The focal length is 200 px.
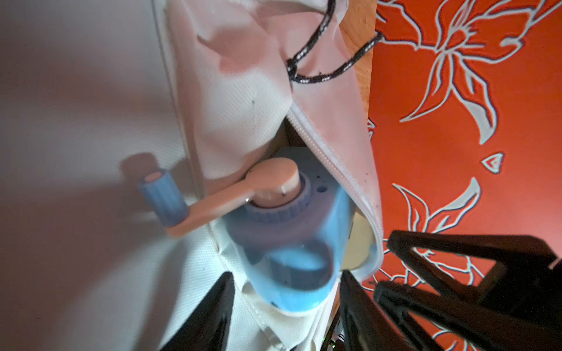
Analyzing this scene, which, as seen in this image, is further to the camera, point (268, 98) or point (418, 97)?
point (418, 97)

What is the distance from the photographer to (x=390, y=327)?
0.06m

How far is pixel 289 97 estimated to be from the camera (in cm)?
9.2

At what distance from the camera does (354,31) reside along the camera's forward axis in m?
0.32

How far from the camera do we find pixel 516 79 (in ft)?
1.26

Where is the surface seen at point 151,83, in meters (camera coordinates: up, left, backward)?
(0.033, 0.054, -0.080)

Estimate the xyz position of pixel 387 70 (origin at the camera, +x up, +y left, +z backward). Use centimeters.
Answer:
(23.8, -26.3, -50.1)

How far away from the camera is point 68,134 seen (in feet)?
0.21

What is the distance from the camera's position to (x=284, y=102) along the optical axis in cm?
9.1

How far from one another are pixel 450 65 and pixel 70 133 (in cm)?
60.9

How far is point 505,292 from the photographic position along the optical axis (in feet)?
0.47

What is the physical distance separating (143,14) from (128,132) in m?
0.04

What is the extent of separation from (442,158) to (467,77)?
17.1 cm

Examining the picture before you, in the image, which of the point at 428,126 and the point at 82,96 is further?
the point at 428,126

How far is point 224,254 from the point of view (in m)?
0.13
